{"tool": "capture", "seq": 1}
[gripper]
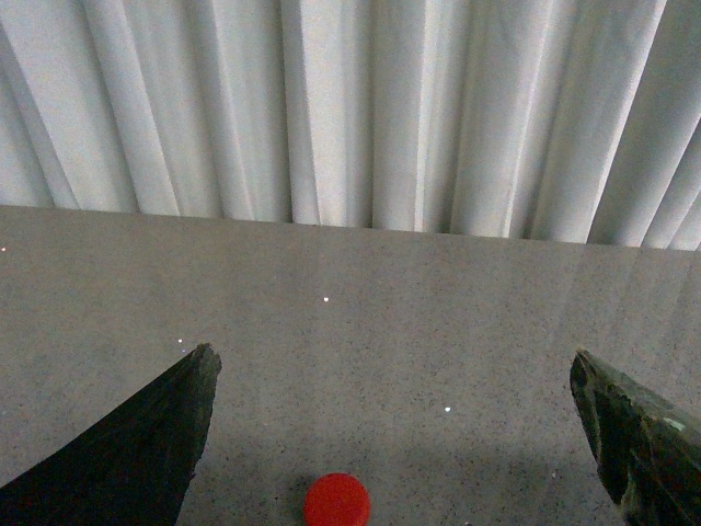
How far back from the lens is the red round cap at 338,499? 254 mm
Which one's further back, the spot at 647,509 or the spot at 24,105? The spot at 24,105
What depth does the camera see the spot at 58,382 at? 422 mm
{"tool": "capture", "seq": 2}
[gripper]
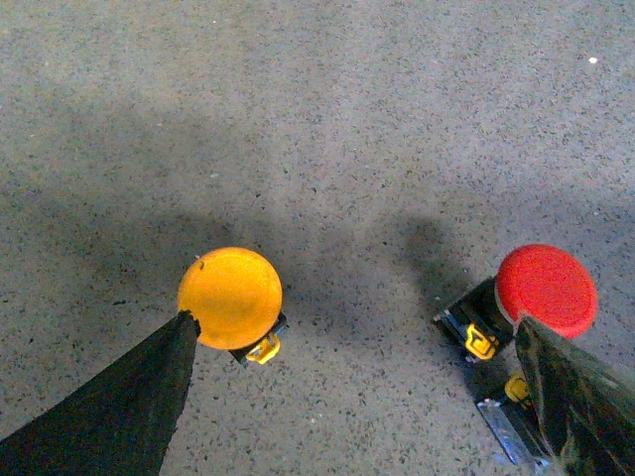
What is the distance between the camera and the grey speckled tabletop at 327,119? 271 mm
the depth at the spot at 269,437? 185 mm
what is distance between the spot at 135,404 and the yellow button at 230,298 64 mm
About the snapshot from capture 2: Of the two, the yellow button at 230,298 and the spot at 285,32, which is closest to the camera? The yellow button at 230,298
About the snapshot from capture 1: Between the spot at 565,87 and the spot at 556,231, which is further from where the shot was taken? The spot at 556,231
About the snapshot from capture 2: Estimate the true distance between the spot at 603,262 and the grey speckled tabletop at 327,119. 193 mm
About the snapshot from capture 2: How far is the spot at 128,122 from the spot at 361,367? 216 mm
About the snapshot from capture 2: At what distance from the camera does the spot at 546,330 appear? 91 mm
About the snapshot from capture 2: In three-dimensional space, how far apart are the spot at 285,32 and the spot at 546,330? 297 mm
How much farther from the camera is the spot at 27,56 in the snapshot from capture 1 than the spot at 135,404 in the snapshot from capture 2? 526 mm
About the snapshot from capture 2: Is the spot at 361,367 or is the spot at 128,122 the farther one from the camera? The spot at 128,122
